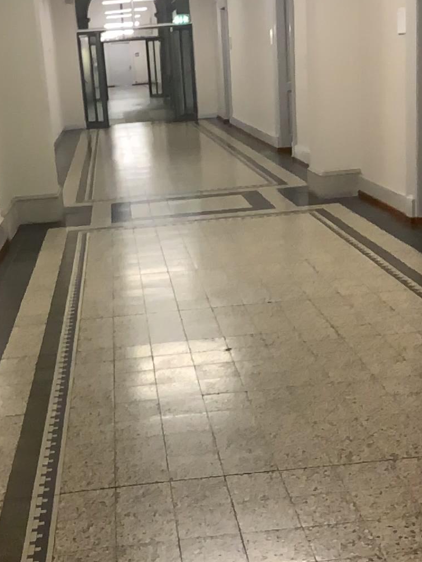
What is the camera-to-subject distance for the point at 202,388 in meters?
4.04

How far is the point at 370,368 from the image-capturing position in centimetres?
420

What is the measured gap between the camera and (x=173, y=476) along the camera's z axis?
10.7ft

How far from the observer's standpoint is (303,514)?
2.95 meters

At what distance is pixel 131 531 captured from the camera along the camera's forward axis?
290 cm

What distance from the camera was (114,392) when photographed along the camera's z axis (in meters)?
4.05
